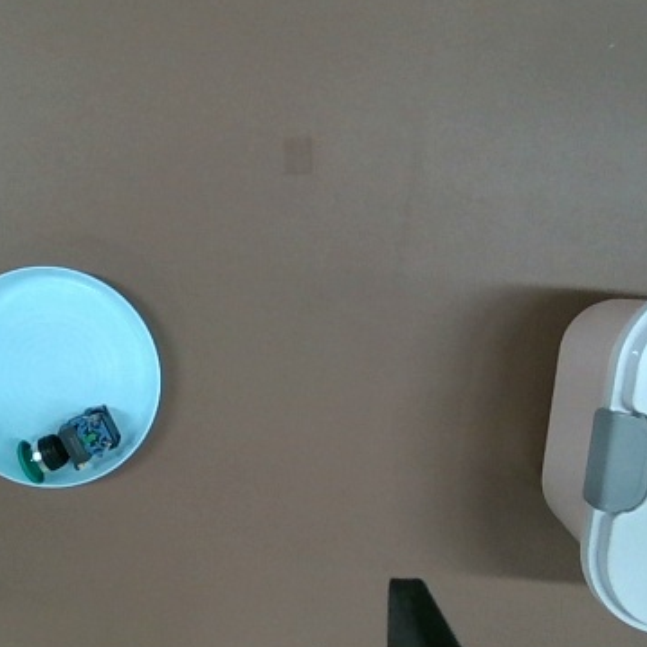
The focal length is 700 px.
1. State whether the fingertips appear to the right or left of the plate at pixel (38, 345) in the image.
right
2. Regarding the picture, is the component down or up from the plate at pixel (38, 345)?
down
3. Which lateral direction increases the gripper's distance from the component?
right
